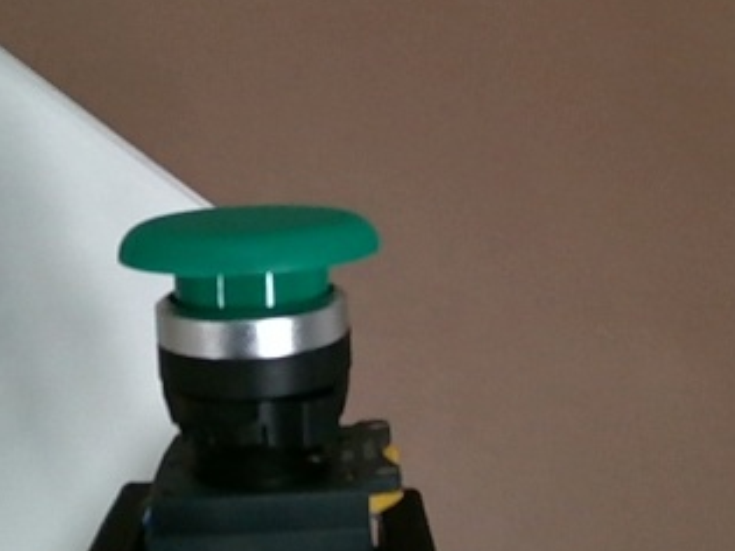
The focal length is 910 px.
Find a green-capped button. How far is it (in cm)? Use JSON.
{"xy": [262, 260], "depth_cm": 13.3}
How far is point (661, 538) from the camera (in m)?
0.498
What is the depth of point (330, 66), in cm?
47.7
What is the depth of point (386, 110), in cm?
48.2
